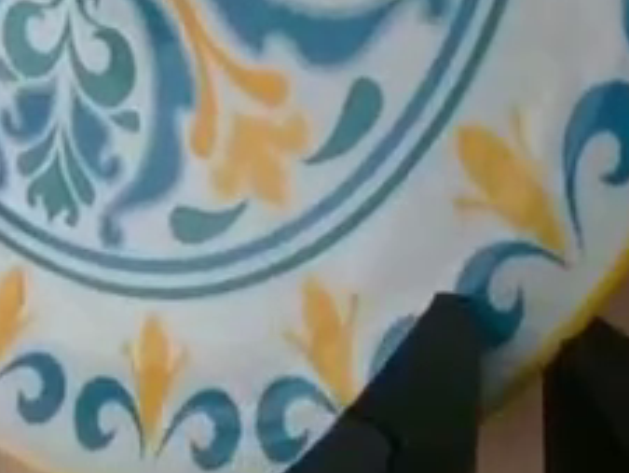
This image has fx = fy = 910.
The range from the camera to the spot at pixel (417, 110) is 11.4 centimeters.
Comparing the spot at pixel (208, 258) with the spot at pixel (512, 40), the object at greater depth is the spot at pixel (208, 258).
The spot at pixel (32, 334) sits 15.2 centimeters from the camera.
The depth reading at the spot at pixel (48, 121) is 15.6 centimeters.
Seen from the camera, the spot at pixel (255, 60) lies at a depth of 13.3 centimeters.
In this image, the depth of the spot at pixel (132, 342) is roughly 14.2 centimeters.
